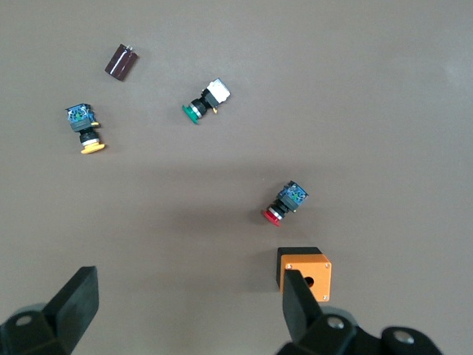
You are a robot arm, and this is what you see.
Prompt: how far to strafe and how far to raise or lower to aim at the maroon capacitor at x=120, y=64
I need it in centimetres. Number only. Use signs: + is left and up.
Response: 13.6, 17.2

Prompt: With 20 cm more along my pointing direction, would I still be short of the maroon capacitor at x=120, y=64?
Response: yes

